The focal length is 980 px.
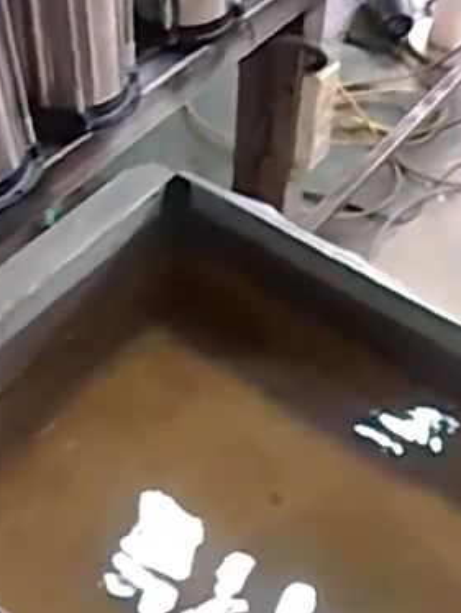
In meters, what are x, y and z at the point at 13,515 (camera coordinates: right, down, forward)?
(-0.199, 0.193, 0.920)

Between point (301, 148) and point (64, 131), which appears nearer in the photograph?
point (64, 131)

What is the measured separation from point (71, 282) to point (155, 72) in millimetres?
309

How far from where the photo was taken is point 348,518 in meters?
0.907

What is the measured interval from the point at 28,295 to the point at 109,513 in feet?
0.735

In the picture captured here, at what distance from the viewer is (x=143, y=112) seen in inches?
40.40

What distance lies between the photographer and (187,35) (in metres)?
1.053

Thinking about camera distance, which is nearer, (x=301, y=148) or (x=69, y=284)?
(x=69, y=284)

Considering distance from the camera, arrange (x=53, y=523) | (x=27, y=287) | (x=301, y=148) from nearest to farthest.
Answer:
1. (x=27, y=287)
2. (x=53, y=523)
3. (x=301, y=148)

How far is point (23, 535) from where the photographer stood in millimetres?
909

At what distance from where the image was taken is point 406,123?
6.236 ft

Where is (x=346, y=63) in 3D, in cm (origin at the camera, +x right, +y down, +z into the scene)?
(29.1, -60.8, 242.2)

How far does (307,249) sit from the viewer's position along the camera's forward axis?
0.922 meters

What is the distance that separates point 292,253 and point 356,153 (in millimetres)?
1117

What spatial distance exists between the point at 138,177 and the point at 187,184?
47 mm

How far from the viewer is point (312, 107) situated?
4.329ft

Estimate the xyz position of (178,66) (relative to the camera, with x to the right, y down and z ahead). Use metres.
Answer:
(-0.055, -0.254, 1.036)

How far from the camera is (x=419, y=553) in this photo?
2.915ft

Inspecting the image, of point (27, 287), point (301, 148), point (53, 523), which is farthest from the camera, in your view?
point (301, 148)

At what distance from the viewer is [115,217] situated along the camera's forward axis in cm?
89.6

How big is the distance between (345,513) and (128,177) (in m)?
0.376

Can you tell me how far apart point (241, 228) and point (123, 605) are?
0.357 m
